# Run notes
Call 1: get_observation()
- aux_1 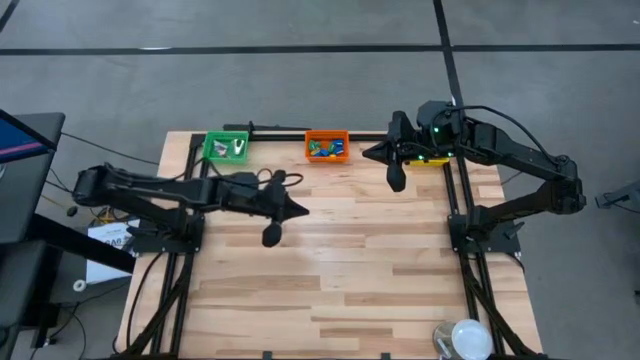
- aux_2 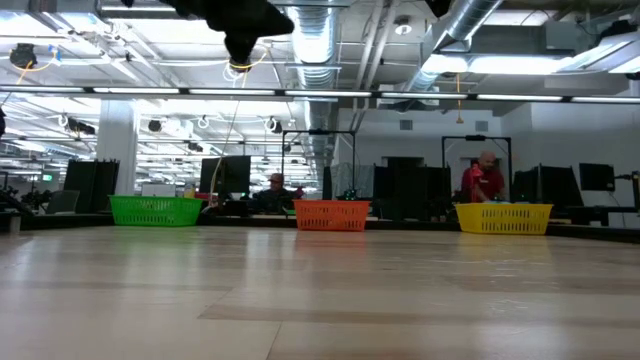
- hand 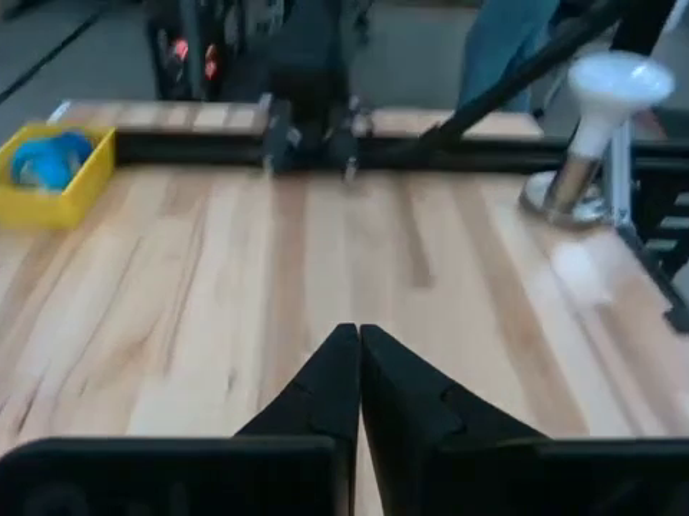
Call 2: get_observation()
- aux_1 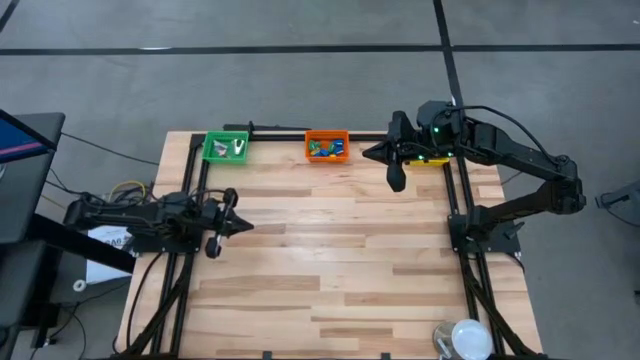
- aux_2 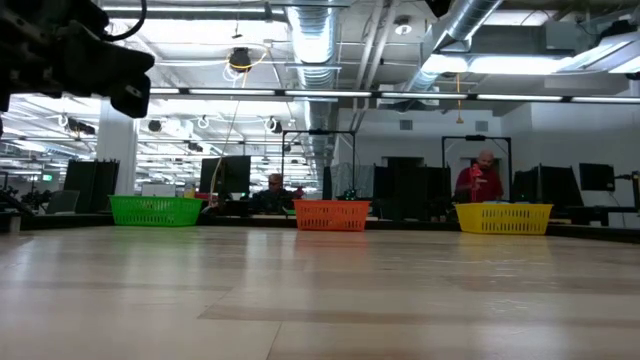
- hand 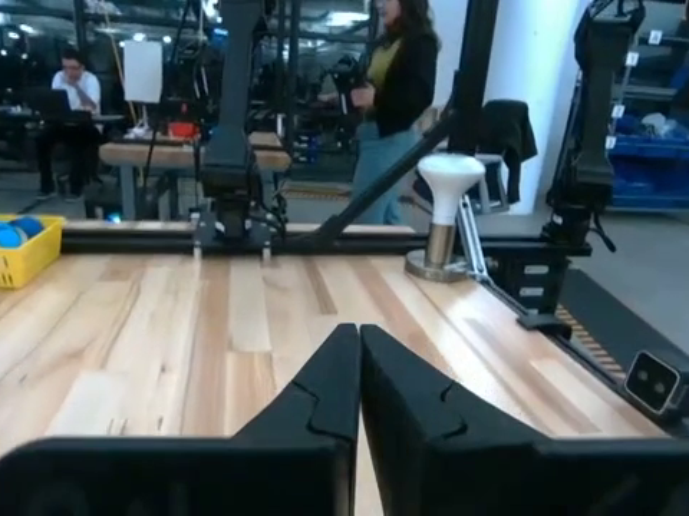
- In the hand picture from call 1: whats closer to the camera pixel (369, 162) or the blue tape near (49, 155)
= blue tape near (49, 155)
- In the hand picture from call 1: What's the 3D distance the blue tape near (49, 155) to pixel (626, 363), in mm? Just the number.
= 616
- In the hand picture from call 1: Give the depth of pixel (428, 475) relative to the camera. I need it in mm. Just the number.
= 61
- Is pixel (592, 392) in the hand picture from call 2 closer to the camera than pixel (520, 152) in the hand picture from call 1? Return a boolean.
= True
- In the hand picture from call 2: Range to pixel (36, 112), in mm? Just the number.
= 3424
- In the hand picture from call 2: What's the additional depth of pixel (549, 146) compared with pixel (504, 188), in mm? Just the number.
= 821
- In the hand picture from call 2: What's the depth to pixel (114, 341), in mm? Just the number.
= 459
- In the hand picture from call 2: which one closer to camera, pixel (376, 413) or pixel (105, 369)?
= pixel (376, 413)
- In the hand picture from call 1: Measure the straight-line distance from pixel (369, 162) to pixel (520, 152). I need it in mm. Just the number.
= 212
